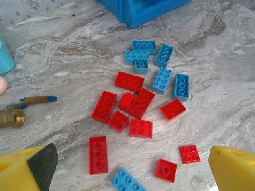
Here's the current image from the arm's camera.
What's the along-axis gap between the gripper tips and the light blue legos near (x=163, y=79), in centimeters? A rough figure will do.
Only counting the approach direction, the light blue legos near (x=163, y=79) is forward of the fingertip plane by 28 centimeters.
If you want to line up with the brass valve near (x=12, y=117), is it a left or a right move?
To line up with the brass valve near (x=12, y=117), the gripper must shift left.
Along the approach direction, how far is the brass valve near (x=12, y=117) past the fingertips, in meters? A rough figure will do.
Along the gripper's pointing direction, the brass valve near (x=12, y=117) lies ahead of the fingertips by 0.18 meters.
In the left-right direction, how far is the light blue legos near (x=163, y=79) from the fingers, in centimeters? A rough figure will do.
With respect to the gripper tips, the lateral displacement of the light blue legos near (x=163, y=79) is 8 centimeters right.
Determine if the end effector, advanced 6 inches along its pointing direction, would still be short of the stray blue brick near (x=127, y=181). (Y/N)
N
